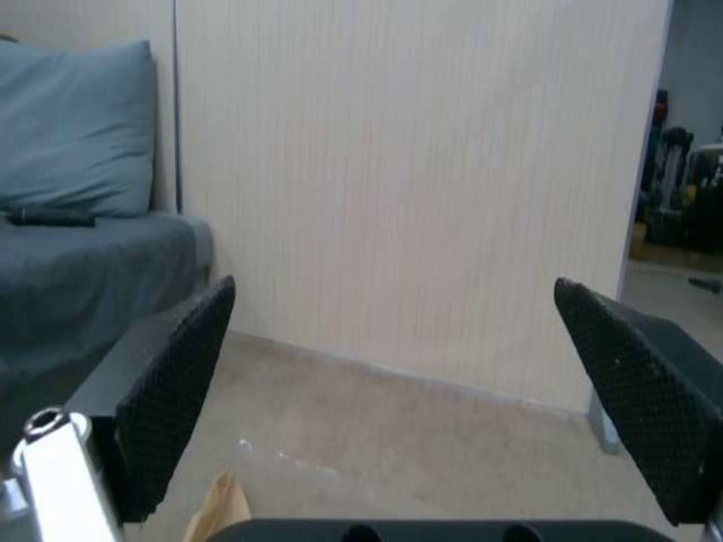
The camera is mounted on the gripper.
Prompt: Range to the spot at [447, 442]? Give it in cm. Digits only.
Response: 84.6

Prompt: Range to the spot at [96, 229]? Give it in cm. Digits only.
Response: 92.7

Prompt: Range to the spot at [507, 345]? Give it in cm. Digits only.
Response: 101.3

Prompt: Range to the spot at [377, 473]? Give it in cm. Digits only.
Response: 73.7

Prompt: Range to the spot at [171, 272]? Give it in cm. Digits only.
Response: 102.1

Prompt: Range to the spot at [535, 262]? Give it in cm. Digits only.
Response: 95.3

